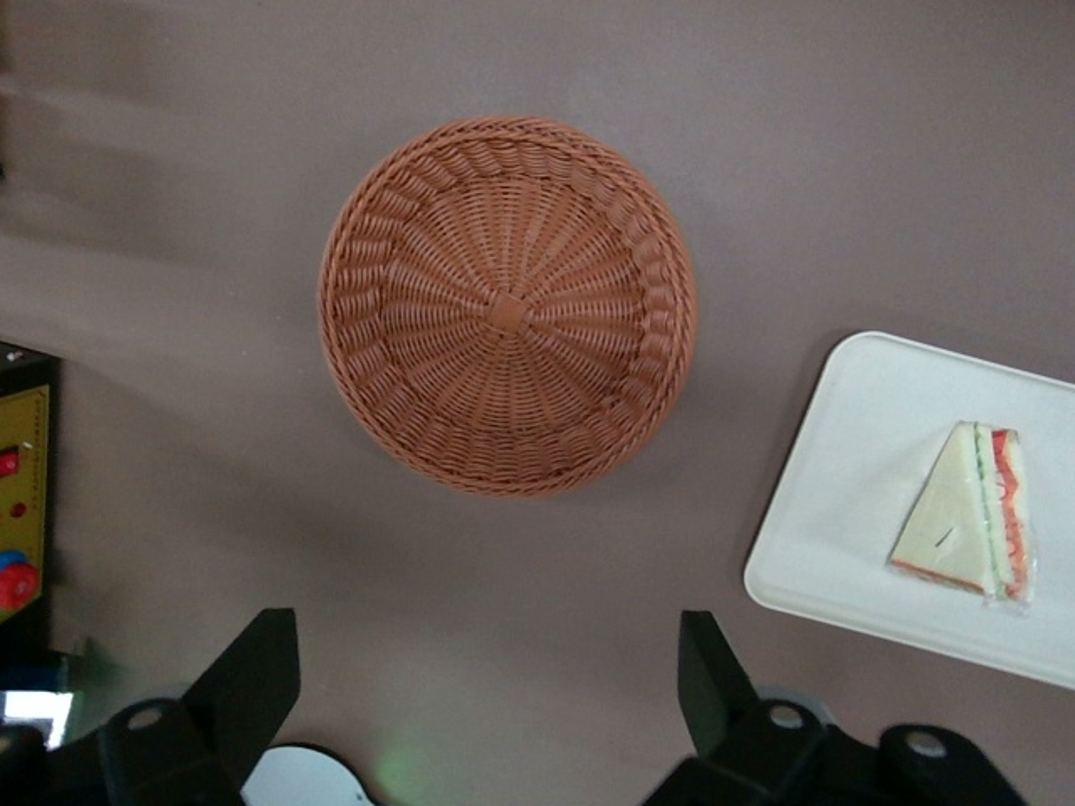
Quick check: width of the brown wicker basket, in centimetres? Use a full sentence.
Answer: The brown wicker basket is approximately 28.9 cm in width.
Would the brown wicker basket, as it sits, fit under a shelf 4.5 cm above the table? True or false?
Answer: false
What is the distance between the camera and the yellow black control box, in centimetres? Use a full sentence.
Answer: In camera coordinates, the yellow black control box has a depth of 56.4 cm.
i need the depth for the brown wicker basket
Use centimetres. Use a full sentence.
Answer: Looking through the camera, the brown wicker basket is about 54.3 cm away.
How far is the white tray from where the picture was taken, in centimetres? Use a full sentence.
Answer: The depth at the white tray is 54.7 cm.
